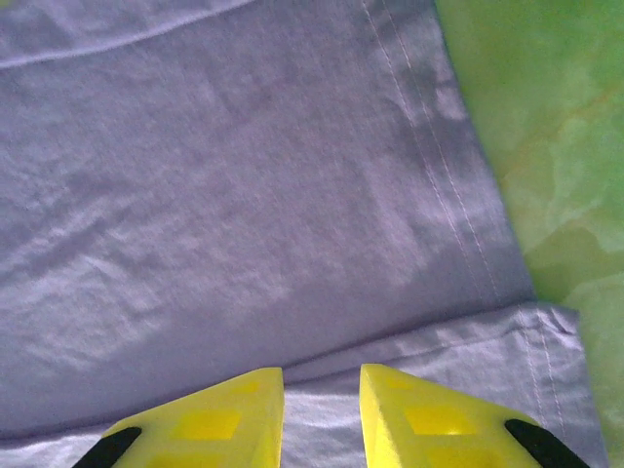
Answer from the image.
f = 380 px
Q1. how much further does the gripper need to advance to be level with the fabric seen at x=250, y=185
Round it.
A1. 8 cm

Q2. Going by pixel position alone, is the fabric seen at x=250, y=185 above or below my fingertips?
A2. above

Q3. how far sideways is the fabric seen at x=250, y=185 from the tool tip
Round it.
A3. 3 cm left

